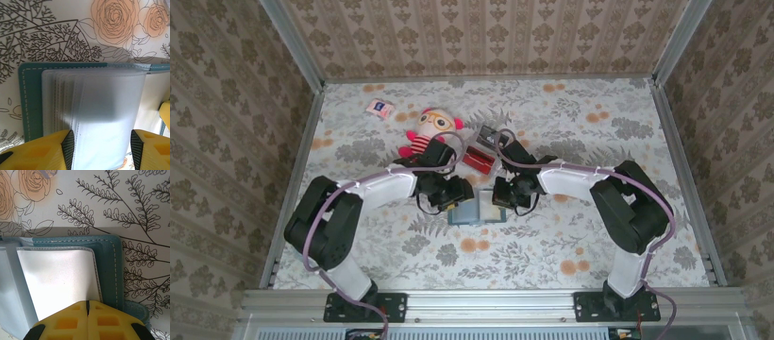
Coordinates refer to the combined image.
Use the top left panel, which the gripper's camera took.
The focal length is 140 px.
* **left or right from the gripper to the holder located at (29, 102):** left
* **Up/down to aim the jaws at the holder located at (29, 102) (camera frame):** up
* **depth to the holder located at (29, 102):** 8.7 centimeters
